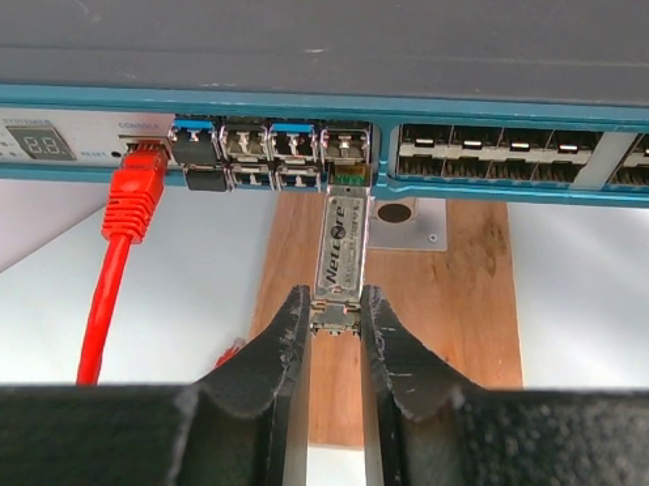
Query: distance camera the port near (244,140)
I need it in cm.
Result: 14.7 centimetres
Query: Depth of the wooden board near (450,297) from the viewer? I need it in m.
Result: 0.429 metres
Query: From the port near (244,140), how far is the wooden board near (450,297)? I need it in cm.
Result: 31.6 centimetres
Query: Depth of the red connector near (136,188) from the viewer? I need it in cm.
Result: 15.4 centimetres
